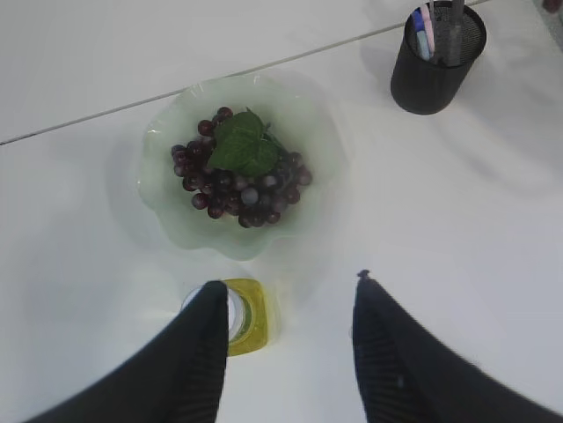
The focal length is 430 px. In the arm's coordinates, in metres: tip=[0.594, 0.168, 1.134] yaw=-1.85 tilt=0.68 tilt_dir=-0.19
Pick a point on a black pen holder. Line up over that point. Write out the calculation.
Black pen holder: at (425, 85)
Where the gripper would land: (308, 330)
Error right in the picture ≈ 0.134 m
Error up in the picture ≈ 0.260 m
Picture right, in the arm's axes = (cos(yaw), sin(yaw)) = (cos(-1.85), sin(-1.85)) = (-0.276, -0.961)
Picture up, in the arm's axes = (-sin(yaw), cos(yaw)) = (0.961, -0.276)
Move = error right × picture right + error up × picture up = 0.134 × (-0.276, -0.961) + 0.260 × (0.961, -0.276) = (0.213, -0.201) m
New position = tip + move = (0.594, 0.168) + (0.213, -0.201) = (0.807, -0.033) m
Distance to move = √(0.213² + (-0.201)²) = 0.293 m
Lined up before moving (within 0.02 m)? 0.293 ≥ 0.02, so no
